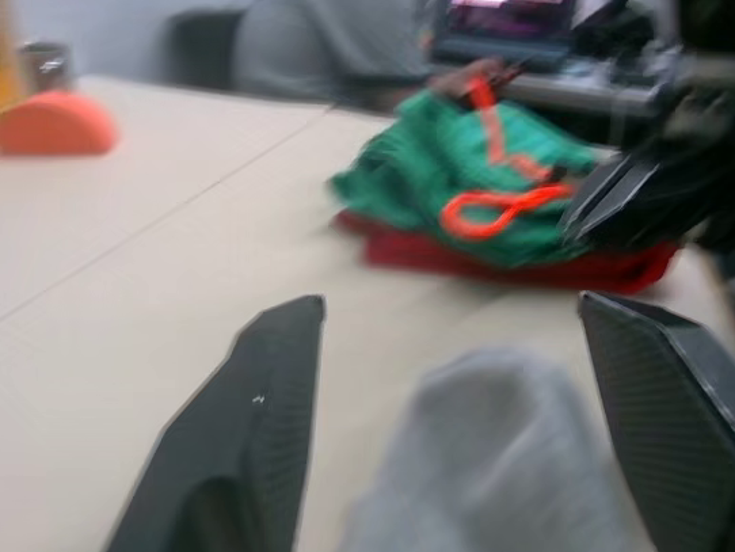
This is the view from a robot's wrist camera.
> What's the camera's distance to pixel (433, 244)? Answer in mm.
345 millimetres
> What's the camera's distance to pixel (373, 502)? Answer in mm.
182 millimetres
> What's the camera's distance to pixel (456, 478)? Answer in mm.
177 millimetres
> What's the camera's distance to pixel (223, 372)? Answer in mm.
69 millimetres
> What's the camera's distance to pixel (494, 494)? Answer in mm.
166 millimetres
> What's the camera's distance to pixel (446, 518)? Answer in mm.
171 millimetres
